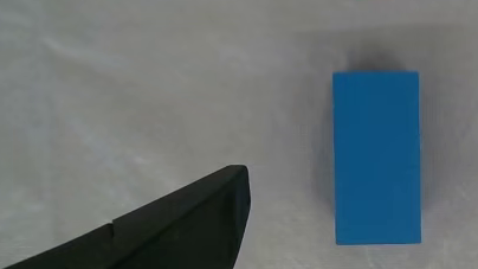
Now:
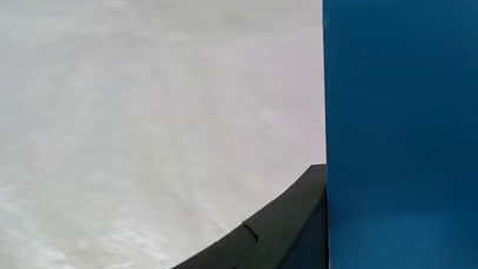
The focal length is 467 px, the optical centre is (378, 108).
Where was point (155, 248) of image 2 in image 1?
out of view
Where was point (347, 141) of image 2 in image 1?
moved
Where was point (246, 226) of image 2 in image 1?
on the gripper
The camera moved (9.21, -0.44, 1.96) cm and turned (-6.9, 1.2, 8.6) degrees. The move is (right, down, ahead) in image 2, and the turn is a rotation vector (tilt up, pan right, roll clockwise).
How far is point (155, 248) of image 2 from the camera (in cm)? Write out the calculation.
Match in image 1: out of view, so can't triangulate
Depth by eye ≈ 24.3 cm
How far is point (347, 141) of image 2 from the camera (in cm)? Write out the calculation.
Match in image 1: it moved, so can't triangulate
Depth by eye ≈ 8.3 cm
